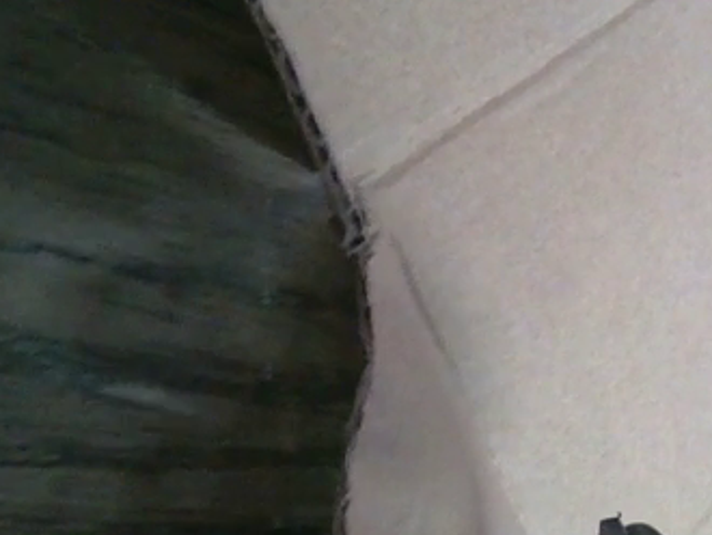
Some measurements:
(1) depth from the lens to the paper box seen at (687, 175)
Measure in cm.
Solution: It's about 14.7 cm away.
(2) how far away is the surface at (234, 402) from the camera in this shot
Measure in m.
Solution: Estimated at 0.097 m.
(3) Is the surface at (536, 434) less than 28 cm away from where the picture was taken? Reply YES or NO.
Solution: YES
